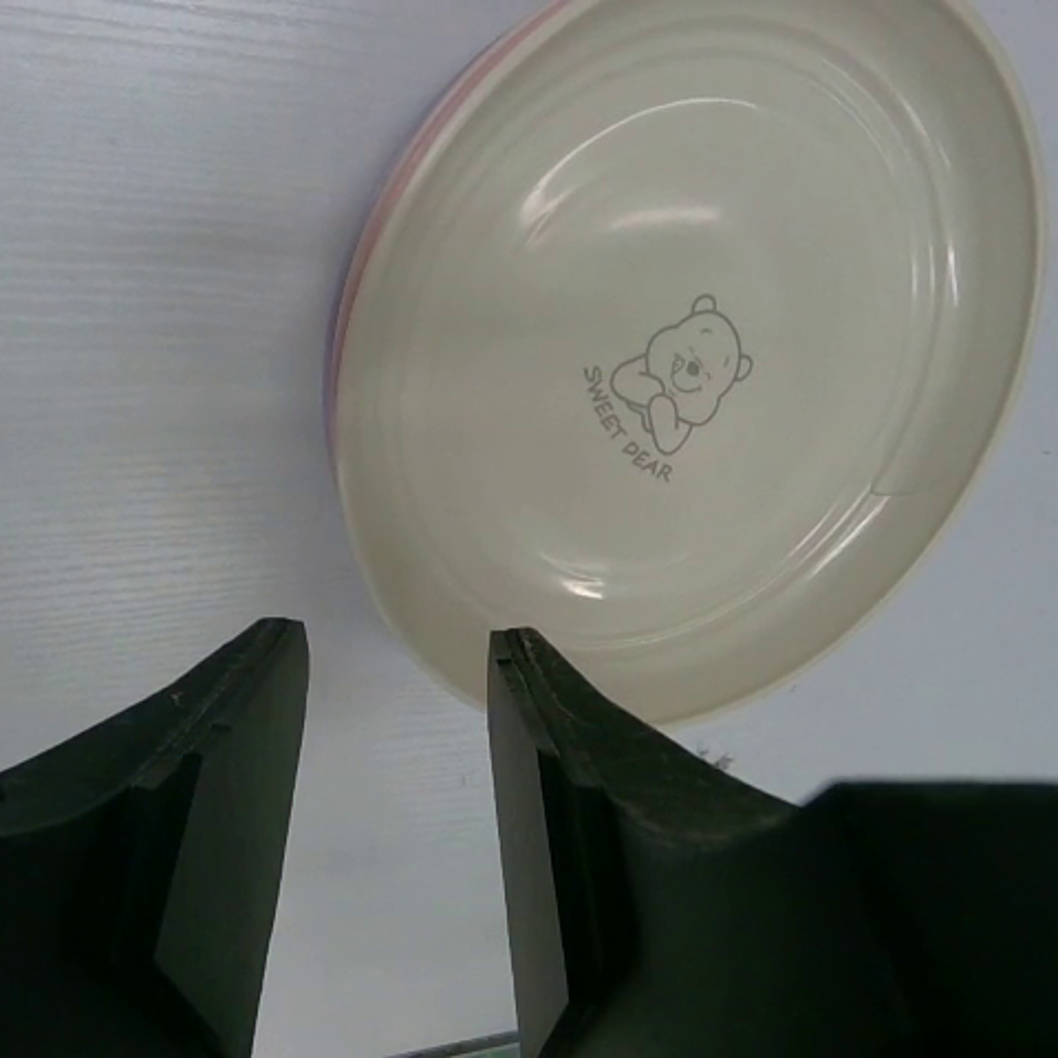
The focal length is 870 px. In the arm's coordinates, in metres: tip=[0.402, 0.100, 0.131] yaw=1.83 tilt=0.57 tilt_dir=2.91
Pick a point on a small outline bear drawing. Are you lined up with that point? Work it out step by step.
Small outline bear drawing: pixel (697, 364)
Going straight down, the gripper lands at: (299, 467)
Gap right in the picture ≈ 0.108 m
Gap up in the picture ≈ 0.028 m
Picture right, in the arm's axes = (cos(yaw), sin(yaw)) = (cos(1.83), sin(1.83)) = (-0.256, 0.967)
Picture up, in the arm's axes = (-sin(yaw), cos(yaw)) = (-0.967, -0.256)
Move = gap right × picture right + gap up × picture up = 0.108 × (-0.256, 0.967) + 0.028 × (-0.967, -0.256) = (-0.055, 0.097) m
Goal = tip + move = (0.402, 0.100) + (-0.055, 0.097) = (0.347, 0.197) m
Distance to move = √((-0.055)² + 0.097²) = 0.112 m
Lined up (within 0.02 m)? 0.112 ≥ 0.02, so no
